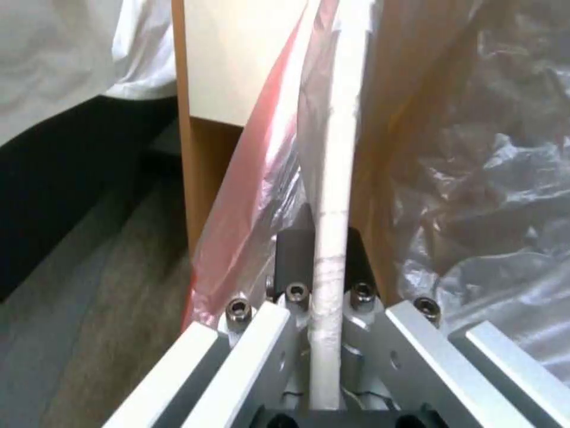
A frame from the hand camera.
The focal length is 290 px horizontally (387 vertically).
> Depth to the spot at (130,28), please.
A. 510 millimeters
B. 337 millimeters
B
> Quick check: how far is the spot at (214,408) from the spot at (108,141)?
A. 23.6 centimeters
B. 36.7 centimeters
B
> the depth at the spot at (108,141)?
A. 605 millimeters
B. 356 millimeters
B
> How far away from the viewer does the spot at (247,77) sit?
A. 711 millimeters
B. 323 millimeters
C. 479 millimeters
B
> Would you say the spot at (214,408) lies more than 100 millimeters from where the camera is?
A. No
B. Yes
A
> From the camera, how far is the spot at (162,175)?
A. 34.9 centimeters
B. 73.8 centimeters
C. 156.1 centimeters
B
